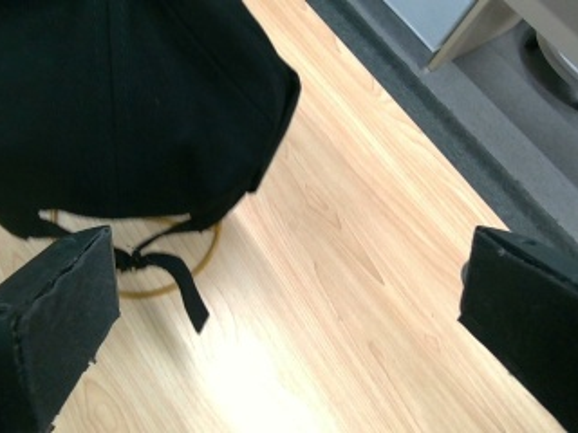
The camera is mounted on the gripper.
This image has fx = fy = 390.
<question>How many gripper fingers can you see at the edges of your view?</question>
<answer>Two</answer>
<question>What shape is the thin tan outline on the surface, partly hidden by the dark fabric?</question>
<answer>Round, like a ring</answer>
<question>How far is the cap at pixel (91,100) to the spot at pixel (121,123)? In mm, please. Tell me briefly.</question>
<answer>My estimate is 15 millimeters.</answer>
<question>Which one is more distant from the lens: the spot at pixel (492,365) or the spot at pixel (121,123)? Tell me briefly.</question>
<answer>Probably the spot at pixel (492,365).</answer>
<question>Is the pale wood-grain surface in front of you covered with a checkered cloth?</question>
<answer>No, it's bare</answer>
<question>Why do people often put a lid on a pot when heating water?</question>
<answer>The lid traps heat, so the water boils faster.</answer>
<question>Relative to the cap at pixel (91,100), how far back does the spot at pixel (248,147) sit? In mm, please. Tell me briefly.</question>
<answer>Around 51 millimeters, I think.</answer>
